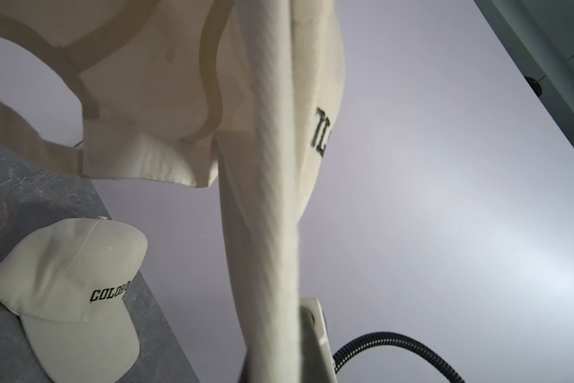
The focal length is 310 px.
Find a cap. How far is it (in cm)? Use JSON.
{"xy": [61, 279], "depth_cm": 38.7}
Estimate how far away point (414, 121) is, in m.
0.68
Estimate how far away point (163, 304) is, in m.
0.63
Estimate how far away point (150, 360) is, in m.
0.50
